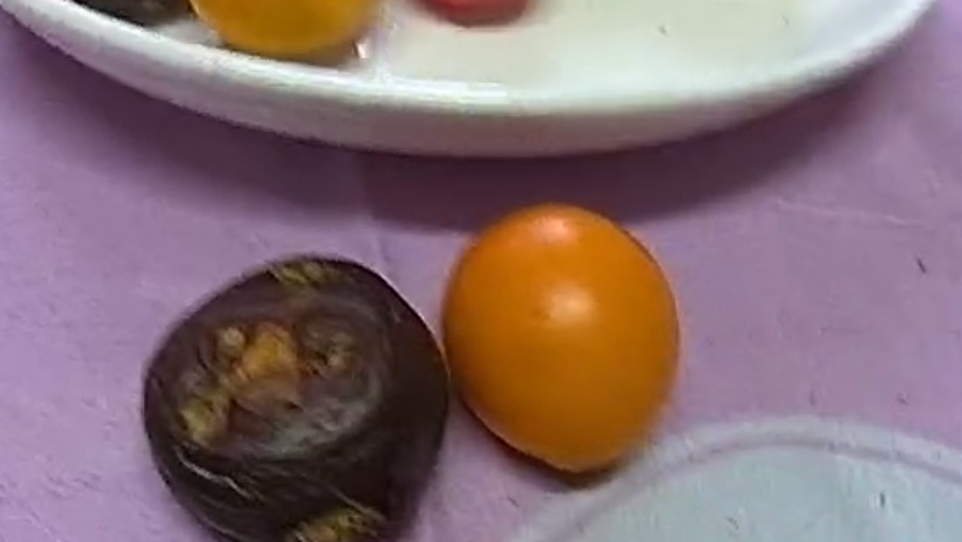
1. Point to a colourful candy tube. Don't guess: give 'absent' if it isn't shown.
absent
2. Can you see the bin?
no
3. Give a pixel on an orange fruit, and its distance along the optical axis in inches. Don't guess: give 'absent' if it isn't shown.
column 563, row 338, 6.0 inches
